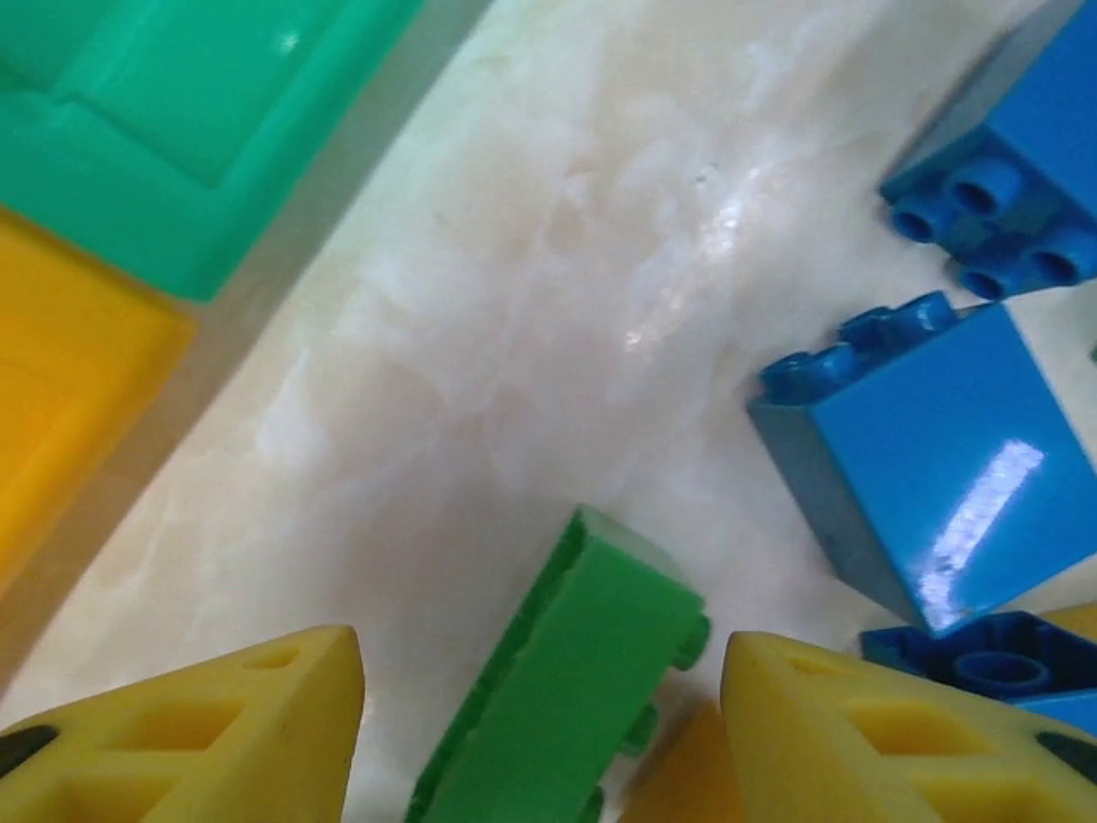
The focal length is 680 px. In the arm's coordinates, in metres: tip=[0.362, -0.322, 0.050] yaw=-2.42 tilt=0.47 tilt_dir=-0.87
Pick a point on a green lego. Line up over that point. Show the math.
Green lego: at (566, 686)
Spot straight below the gripper: (542, 647)
Offset right in the picture ≈ 0.003 m
Offset up in the picture ≈ -0.005 m
Picture right, in the arm's axes = (cos(yaw), sin(yaw)) = (cos(-2.42), sin(-2.42)) = (-0.751, -0.661)
Picture up, in the arm's axes = (-sin(yaw), cos(yaw)) = (0.661, -0.751)
Move = offset right · picture right + offset up · picture up = 0.003 · (-0.751, -0.661) + (-0.005) · (0.661, -0.751) = (-0.006, 0.002) m
New position = tip + move = (0.362, -0.322) + (-0.006, 0.002) = (0.356, -0.320) m
Length of the move = √((-0.006)² + 0.002²) = 0.006 m
Lined up before moving (within 0.02 m)? 0.006 < 0.02, so yes
